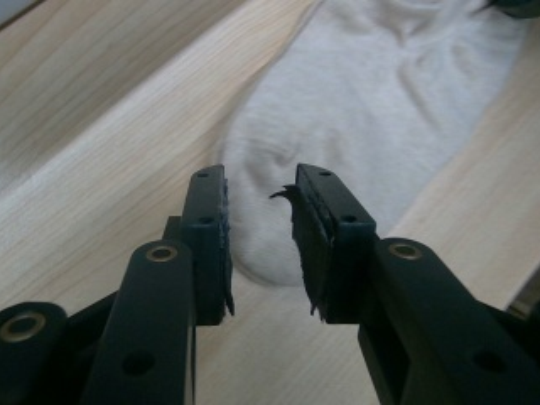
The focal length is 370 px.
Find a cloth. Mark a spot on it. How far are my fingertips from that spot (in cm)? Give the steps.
Where the fingertips would meet: at (250, 186), depth ≈ 10.8 cm
Cloth: at (367, 103), depth ≈ 15.7 cm
Forward = object depth - fingertip depth = 15.7 - 10.8 = 4.9 cm
Right of the fingertips ≈ 5.2 cm
Down from the fingertips ≈ -3.8 cm
Straight-line distance = √(forward² + right² + down²) = √(4.9² + 5.2² + (-3.8)²) = 8.1 cm
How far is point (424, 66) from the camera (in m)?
0.164
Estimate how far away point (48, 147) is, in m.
0.129
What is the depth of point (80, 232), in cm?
12.9
